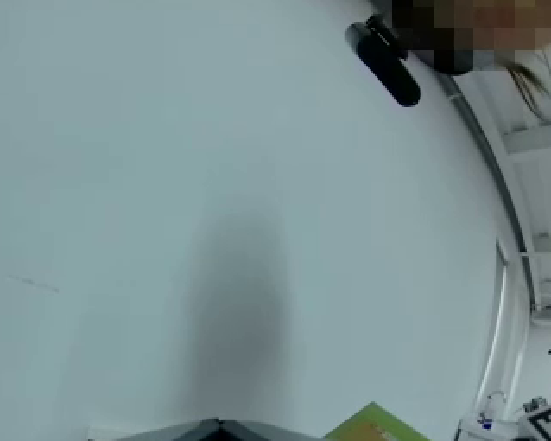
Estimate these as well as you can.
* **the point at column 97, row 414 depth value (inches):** 11.1
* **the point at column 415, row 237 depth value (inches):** 36.0
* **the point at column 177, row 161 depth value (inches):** 18.3
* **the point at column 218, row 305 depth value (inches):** 17.8
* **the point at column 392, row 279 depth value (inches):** 31.2
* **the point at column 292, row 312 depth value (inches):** 21.5
